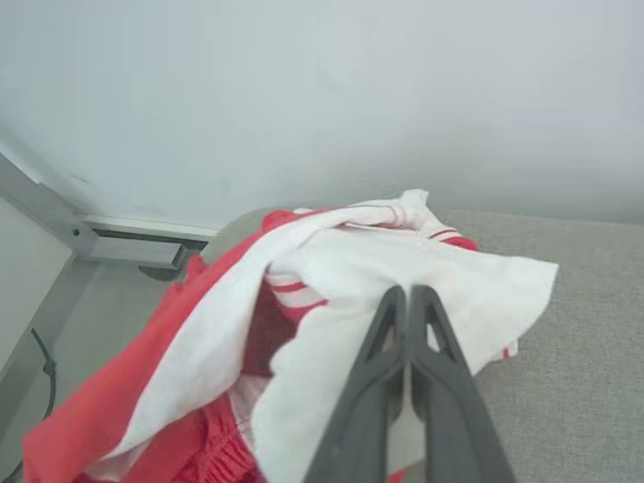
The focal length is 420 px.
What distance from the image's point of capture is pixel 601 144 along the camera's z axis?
35.7 cm

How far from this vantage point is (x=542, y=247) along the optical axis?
271mm

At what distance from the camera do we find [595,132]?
1.146 ft

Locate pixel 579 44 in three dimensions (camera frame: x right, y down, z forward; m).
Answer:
(0.200, -0.157, 0.298)

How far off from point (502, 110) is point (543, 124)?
0.136ft

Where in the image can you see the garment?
[352, 267]

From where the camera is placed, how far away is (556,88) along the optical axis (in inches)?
13.15

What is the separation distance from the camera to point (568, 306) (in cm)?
23.8

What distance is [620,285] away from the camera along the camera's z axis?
0.781 feet

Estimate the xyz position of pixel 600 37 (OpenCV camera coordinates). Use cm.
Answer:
(21.1, -15.8, 28.7)

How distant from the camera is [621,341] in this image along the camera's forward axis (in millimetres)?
217

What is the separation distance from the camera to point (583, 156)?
14.77 inches

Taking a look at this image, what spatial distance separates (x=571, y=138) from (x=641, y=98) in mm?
67

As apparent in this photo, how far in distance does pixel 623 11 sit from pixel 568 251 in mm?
181
